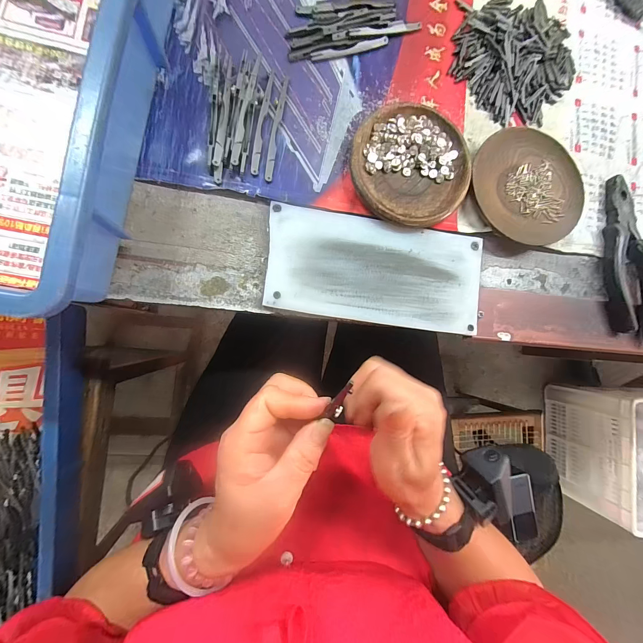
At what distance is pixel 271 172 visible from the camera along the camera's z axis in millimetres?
265

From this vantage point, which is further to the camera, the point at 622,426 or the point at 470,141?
the point at 622,426

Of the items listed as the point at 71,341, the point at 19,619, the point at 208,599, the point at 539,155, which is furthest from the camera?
the point at 71,341

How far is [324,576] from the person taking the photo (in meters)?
0.220

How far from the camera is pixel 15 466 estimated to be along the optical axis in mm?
354

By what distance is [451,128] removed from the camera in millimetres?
279

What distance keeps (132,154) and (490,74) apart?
34.7cm

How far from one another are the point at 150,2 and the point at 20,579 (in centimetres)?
59.3

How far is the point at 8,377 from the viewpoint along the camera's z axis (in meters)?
0.379

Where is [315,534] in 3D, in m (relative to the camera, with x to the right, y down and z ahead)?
(-0.005, 0.199, 0.279)

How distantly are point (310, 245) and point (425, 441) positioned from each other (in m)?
0.176

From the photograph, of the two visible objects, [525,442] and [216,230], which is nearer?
[216,230]

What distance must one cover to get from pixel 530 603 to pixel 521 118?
0.450 meters

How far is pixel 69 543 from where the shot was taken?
360 millimetres

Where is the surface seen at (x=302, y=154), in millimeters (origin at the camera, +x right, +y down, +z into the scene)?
(-17, -154, 274)

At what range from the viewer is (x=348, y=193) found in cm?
27.3

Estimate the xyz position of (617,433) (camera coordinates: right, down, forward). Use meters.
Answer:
(0.786, 0.296, 0.790)

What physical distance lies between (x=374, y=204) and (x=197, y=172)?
15.6 cm

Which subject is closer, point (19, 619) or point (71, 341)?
point (19, 619)

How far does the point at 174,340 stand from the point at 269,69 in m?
0.742

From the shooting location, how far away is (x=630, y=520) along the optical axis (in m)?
0.749

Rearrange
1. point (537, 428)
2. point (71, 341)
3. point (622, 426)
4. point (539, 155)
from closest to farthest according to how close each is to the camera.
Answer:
point (539, 155), point (71, 341), point (537, 428), point (622, 426)

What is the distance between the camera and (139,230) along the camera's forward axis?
249 millimetres
